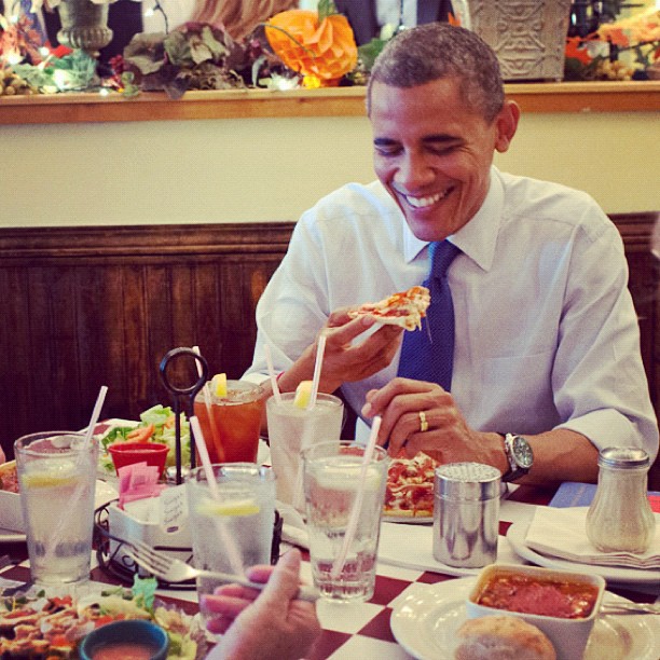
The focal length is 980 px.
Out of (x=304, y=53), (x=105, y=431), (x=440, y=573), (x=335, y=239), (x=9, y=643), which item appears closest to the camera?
(x=9, y=643)

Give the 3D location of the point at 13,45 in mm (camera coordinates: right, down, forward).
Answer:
(-1088, -977, 3354)

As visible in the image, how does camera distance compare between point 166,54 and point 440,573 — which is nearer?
point 440,573

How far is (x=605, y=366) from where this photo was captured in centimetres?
207

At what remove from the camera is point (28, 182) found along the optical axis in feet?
10.9

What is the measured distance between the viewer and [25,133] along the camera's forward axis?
3289mm

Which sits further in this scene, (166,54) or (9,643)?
(166,54)

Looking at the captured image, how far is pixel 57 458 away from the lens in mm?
1288

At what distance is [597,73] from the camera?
3227 millimetres

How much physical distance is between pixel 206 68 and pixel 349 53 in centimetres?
48

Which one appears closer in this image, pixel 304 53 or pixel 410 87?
pixel 410 87

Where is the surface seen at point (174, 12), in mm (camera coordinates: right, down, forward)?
(-536, -1091, 3354)

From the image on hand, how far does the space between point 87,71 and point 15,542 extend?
7.32ft

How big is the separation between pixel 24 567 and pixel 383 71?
125 cm

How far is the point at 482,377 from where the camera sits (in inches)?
88.8

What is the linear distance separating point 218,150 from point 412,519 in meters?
2.04

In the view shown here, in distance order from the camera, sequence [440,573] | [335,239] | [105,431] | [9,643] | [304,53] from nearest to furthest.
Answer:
[9,643]
[440,573]
[105,431]
[335,239]
[304,53]

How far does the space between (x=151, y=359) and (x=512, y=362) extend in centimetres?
152

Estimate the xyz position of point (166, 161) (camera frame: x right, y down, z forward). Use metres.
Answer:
(-0.55, -0.57, 3.27)

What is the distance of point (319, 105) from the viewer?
10.4 ft

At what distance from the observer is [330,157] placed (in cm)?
323

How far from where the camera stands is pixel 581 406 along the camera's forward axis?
2039 millimetres

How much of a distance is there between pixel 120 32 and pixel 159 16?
0.15 metres
